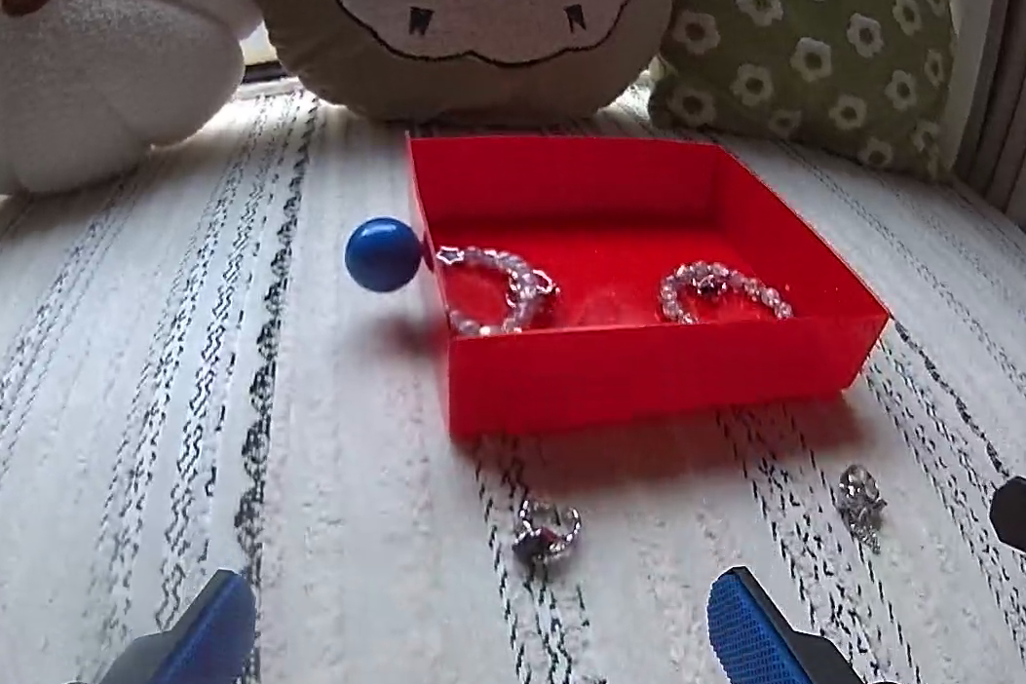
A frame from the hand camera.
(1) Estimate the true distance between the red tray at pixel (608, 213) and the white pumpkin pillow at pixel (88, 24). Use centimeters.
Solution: 40.5
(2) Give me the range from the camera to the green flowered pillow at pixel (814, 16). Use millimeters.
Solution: 403
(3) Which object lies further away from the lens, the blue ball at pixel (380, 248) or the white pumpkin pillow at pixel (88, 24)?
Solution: white pumpkin pillow
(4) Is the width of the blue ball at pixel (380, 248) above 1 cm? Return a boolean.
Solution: True
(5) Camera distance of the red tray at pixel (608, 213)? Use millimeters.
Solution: 356
